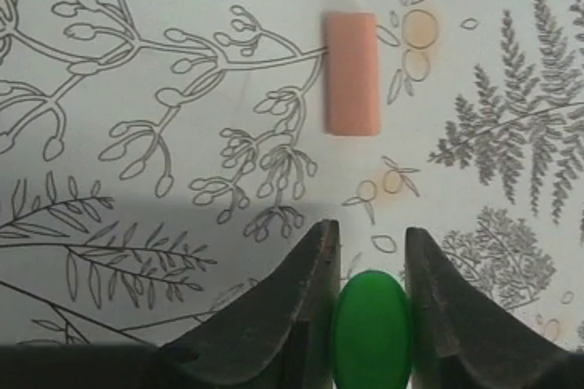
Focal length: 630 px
Q: Is the gap between the fingertips and the small green pen cap at (372, 341) smaller than 2 centimeters? Return a boolean.
A: False
Q: how far do I still have to push forward to be even with the salmon-orange cap at (354, 72)
Reply in plain English.
A: Roughly 4 centimeters ahead of the tips.
Q: Are the gripper and the salmon-orange cap at (354, 72) aligned to within 5 centimeters? Return a boolean.
A: True
